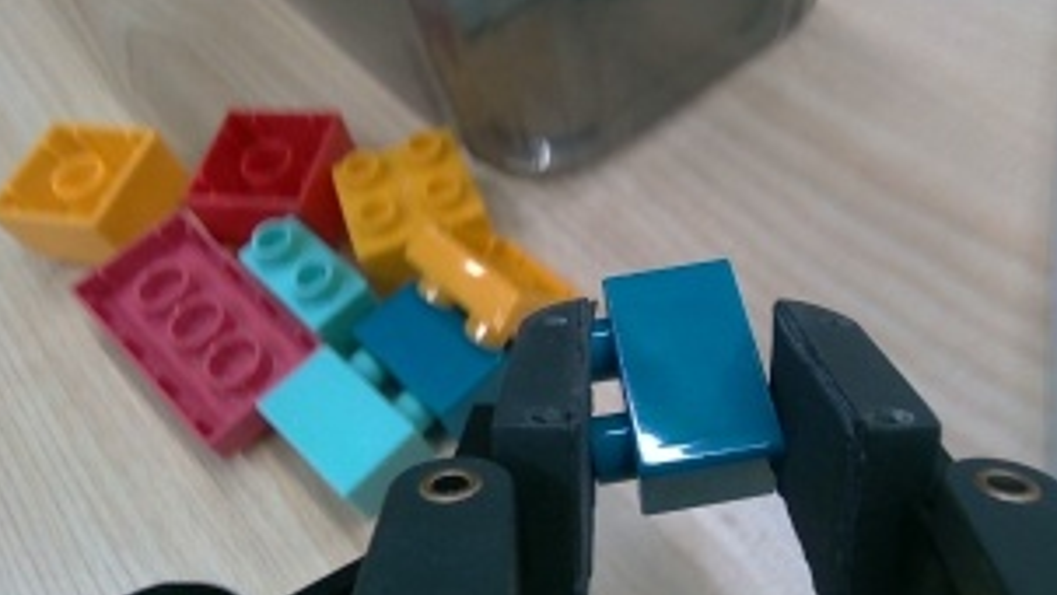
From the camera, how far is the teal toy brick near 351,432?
From the lens, the teal toy brick near 351,432 is about 6.1 inches away.
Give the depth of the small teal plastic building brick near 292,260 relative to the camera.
Seen from the camera, the small teal plastic building brick near 292,260 lies at a depth of 6.8 inches.
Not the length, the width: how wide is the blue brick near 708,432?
A gripper closing on the blue brick near 708,432 needs an opening of about 0.7 inches.
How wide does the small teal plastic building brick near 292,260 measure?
The small teal plastic building brick near 292,260 is roughly 0.6 inches across.
